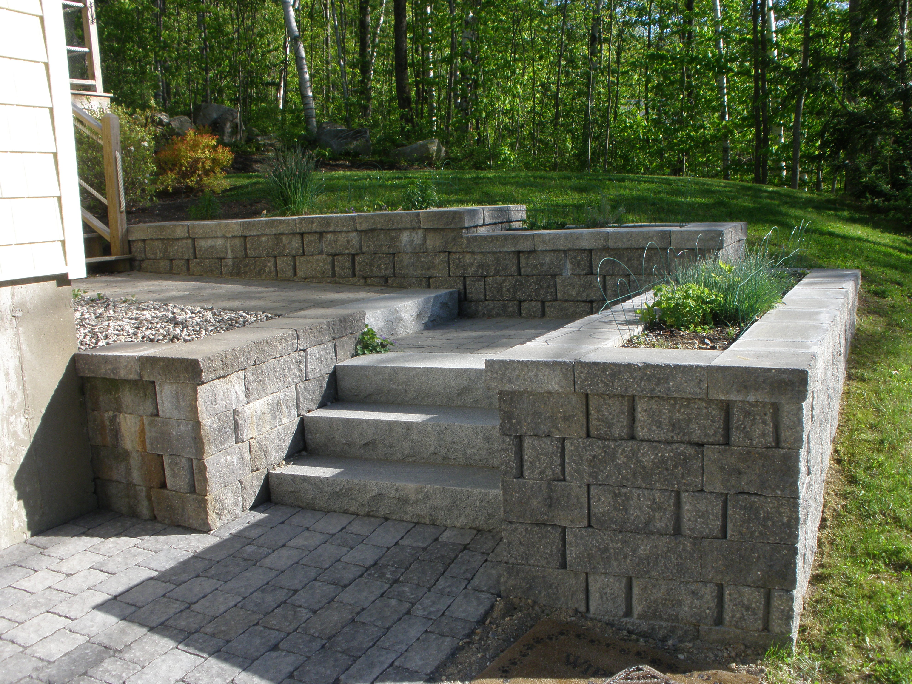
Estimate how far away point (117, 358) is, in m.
4.043
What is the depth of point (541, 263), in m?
5.756
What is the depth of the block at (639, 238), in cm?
561.5
